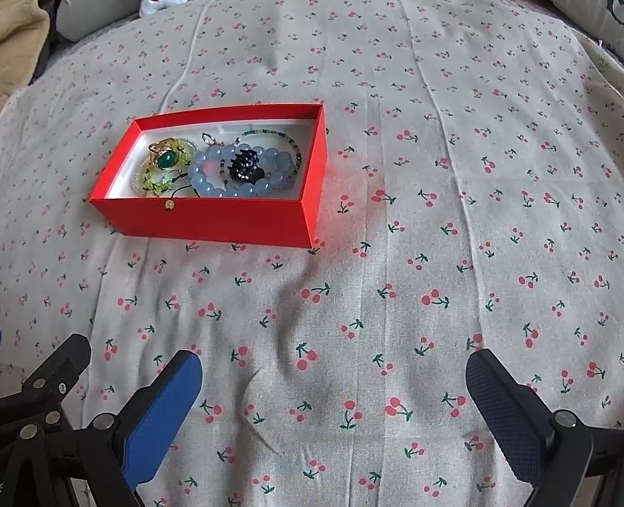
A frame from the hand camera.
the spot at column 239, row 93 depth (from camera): 298 millimeters
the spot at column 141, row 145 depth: 251 millimeters
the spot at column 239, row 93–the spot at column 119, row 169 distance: 146 millimeters
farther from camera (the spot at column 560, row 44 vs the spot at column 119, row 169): the spot at column 560, row 44
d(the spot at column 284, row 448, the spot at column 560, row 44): 594 millimeters
